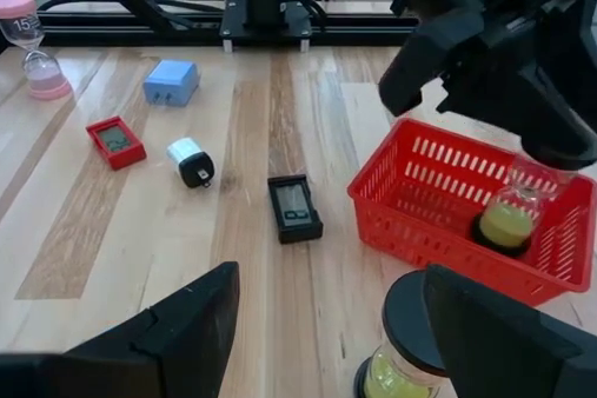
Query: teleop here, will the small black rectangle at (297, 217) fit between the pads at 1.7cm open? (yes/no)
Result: no
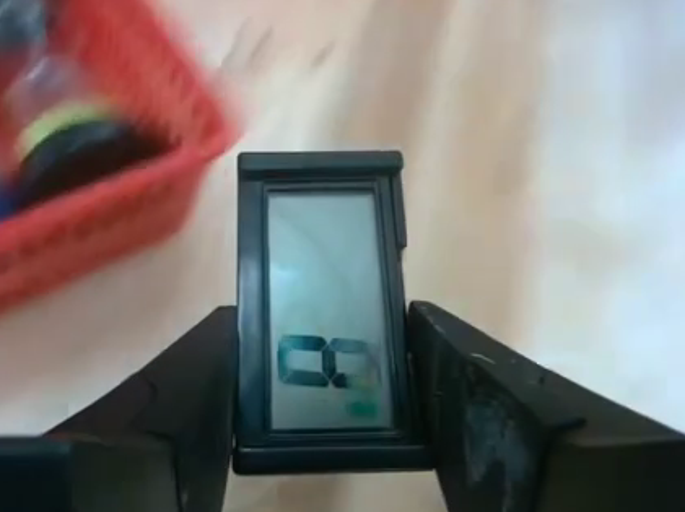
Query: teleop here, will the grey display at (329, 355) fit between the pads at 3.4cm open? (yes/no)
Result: yes
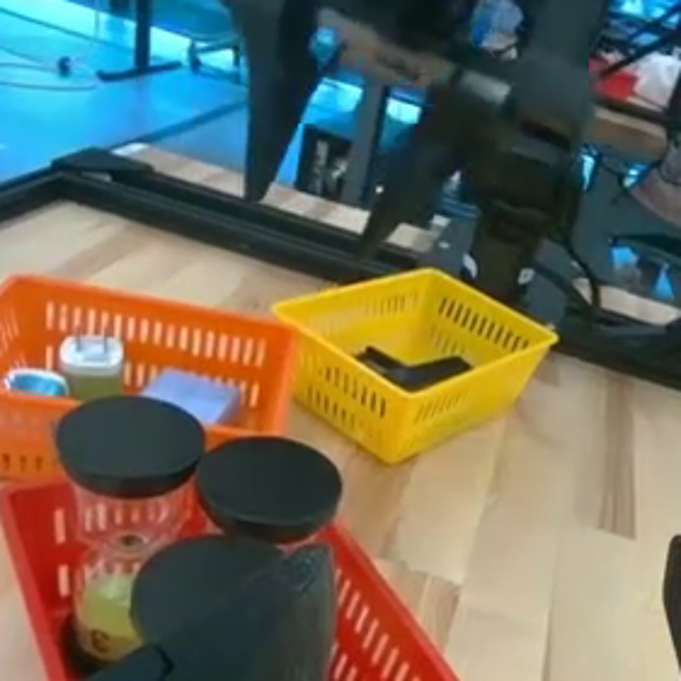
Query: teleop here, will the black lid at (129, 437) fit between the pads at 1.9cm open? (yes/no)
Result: no
